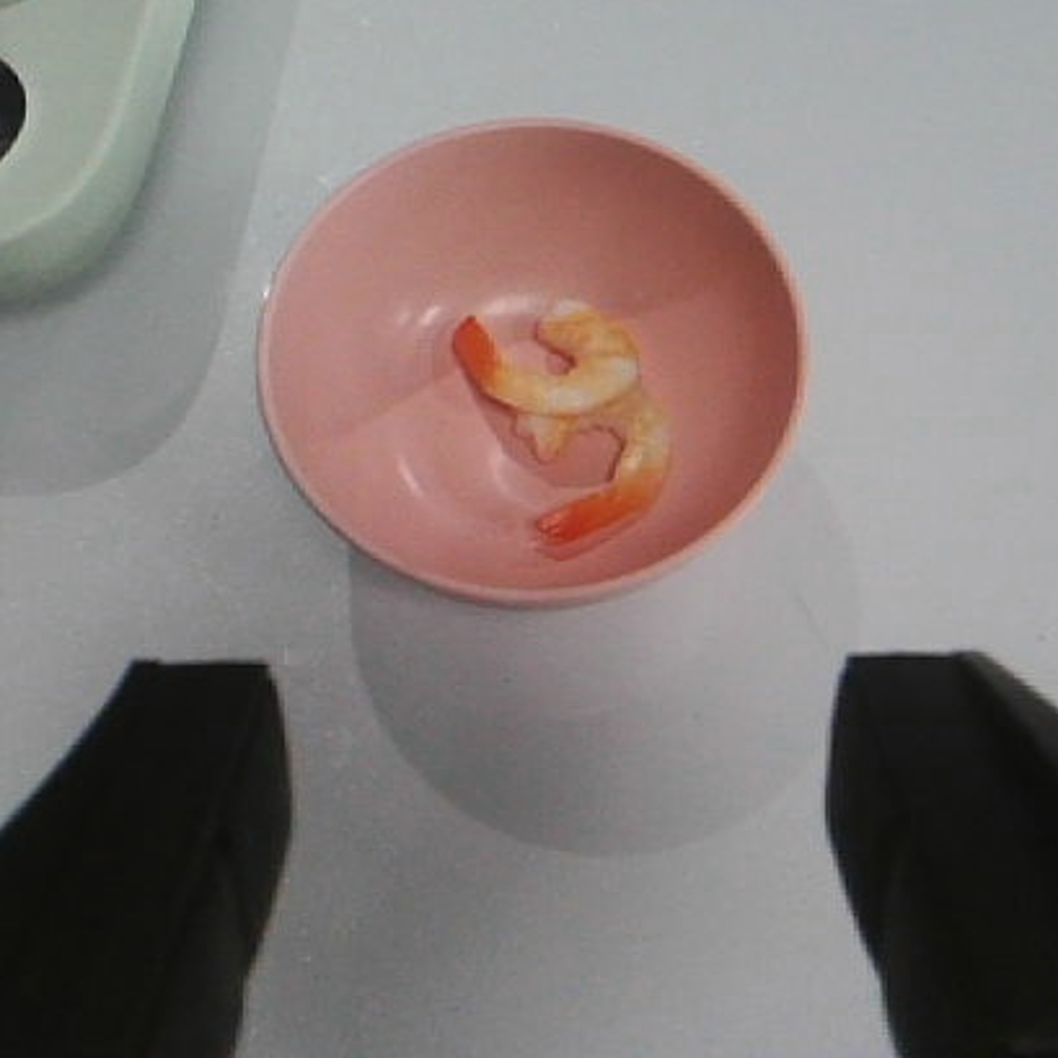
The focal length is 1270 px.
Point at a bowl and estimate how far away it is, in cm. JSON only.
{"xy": [495, 218], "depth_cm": 35.4}
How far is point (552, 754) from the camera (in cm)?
32.4
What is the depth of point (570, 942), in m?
0.304
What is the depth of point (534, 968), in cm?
30.2
